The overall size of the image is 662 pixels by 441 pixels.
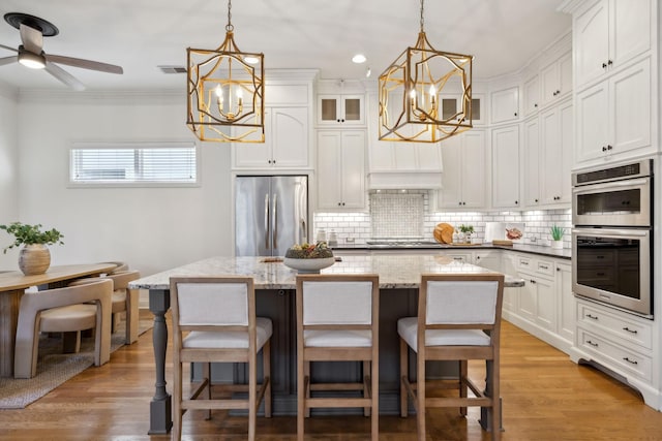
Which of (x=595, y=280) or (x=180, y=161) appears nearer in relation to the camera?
(x=595, y=280)

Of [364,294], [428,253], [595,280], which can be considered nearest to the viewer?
[364,294]

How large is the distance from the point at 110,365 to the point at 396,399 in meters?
2.57

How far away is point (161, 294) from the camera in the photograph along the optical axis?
7.25ft

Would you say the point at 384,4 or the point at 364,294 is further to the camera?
the point at 384,4

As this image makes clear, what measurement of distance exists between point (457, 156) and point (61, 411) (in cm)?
492

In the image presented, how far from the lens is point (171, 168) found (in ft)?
18.0

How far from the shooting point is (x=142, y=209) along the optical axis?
5477 mm

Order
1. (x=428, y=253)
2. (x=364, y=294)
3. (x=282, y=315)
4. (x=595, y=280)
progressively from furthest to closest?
(x=428, y=253) → (x=595, y=280) → (x=282, y=315) → (x=364, y=294)

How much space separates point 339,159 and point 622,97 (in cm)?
310

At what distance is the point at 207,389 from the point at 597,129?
3525mm

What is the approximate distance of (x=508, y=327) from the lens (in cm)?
450

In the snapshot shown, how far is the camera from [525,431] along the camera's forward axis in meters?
2.29

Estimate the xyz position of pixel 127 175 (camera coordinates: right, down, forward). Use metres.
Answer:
(-2.94, -0.66, 5.49)

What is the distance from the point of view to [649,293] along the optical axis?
2.57 m

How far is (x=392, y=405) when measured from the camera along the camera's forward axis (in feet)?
8.24

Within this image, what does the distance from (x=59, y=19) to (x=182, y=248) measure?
3.03m

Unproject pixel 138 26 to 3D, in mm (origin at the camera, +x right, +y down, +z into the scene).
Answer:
(-1867, -1882, 3676)

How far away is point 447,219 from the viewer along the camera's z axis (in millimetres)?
5449

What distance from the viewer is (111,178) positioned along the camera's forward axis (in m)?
5.48

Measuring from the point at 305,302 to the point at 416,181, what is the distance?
11.3 feet

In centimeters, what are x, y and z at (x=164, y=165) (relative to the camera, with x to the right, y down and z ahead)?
(-240, -79, 548)

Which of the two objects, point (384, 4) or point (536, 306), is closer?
point (384, 4)
